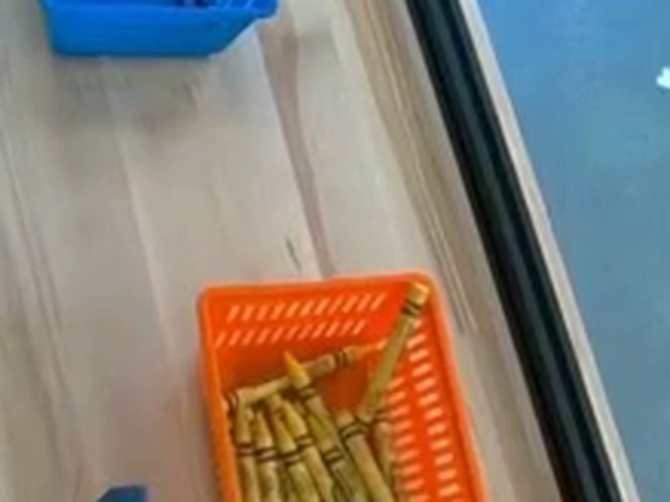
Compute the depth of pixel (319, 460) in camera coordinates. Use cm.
45.5 cm
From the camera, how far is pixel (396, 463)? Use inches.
18.6 in
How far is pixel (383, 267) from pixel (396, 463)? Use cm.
10.6 cm
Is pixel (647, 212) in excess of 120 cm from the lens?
Yes
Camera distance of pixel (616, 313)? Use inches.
67.0 in
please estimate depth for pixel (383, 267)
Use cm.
52.7 cm
